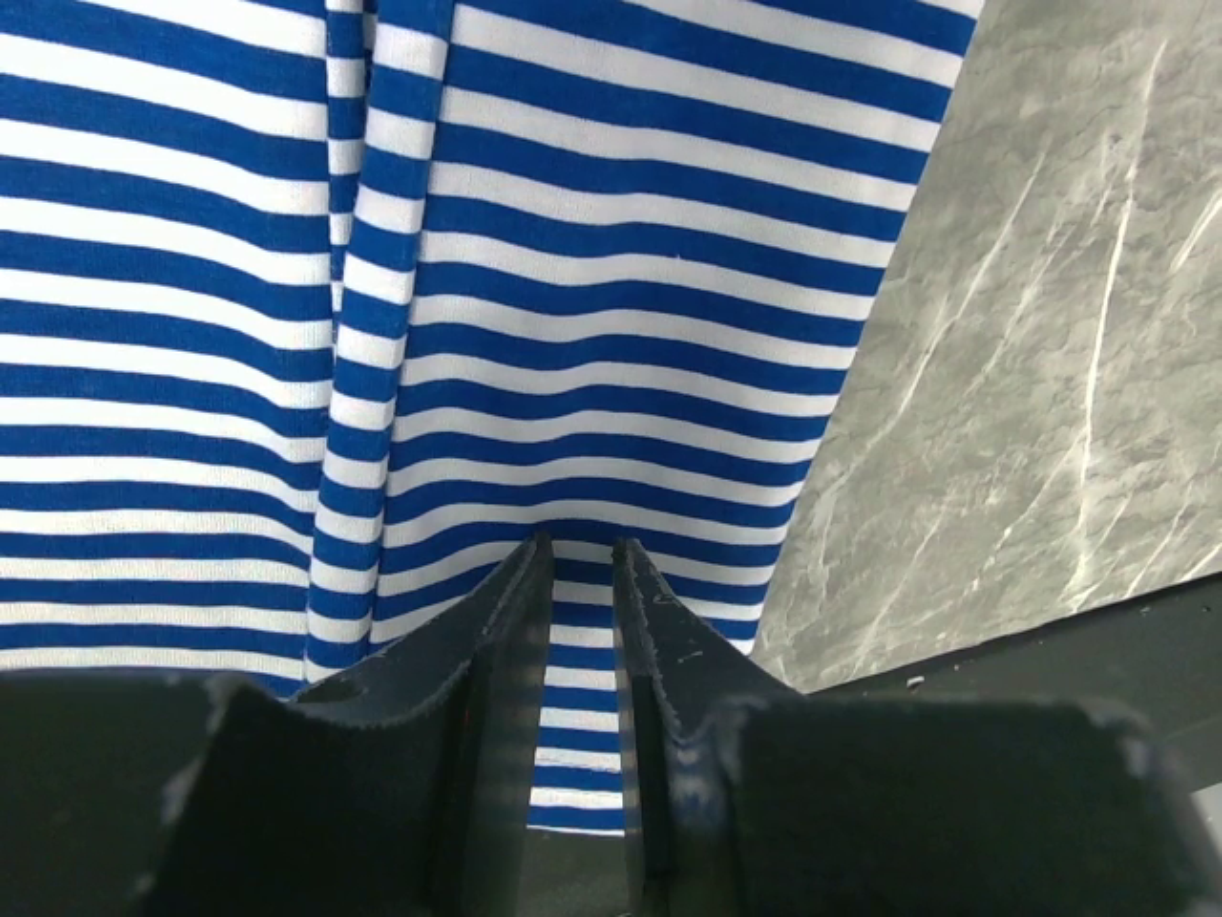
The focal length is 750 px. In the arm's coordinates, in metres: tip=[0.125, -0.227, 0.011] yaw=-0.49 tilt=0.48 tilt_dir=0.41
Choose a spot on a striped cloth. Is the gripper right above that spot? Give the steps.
Striped cloth: pixel (388, 291)
Spot straight below the gripper: (578, 552)
Error right in the picture ≈ -0.030 m
Error up in the picture ≈ 0.056 m
Picture right, in the arm's axes = (cos(yaw), sin(yaw)) = (cos(-0.49), sin(-0.49)) = (0.882, -0.471)
Picture up, in the arm's axes = (-sin(yaw), cos(yaw)) = (0.471, 0.882)
Move = error right × picture right + error up × picture up = -0.030 × (0.882, -0.471) + 0.056 × (0.471, 0.882) = (0.000, 0.064) m
Goal = tip + move = (0.125, -0.227) + (0.000, 0.064) = (0.125, -0.163) m
Length of the move = √(0.000² + 0.064²) = 0.064 m
Lined up (within 0.02 m)? 0.064 ≥ 0.02, so no
